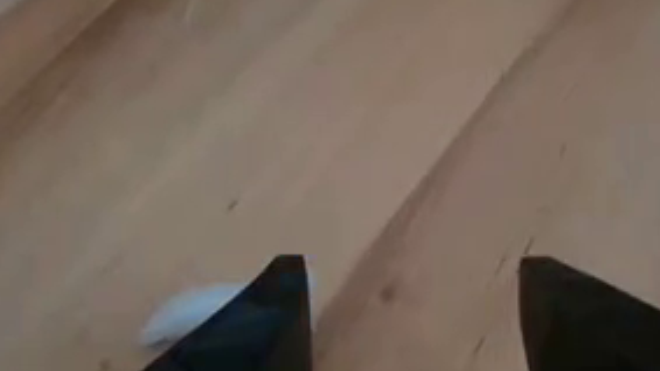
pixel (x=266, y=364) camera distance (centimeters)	7.2
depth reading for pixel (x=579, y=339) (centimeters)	8.4
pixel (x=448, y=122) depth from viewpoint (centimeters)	18.7
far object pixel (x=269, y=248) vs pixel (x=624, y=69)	pixel (x=624, y=69)
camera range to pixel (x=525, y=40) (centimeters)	20.1
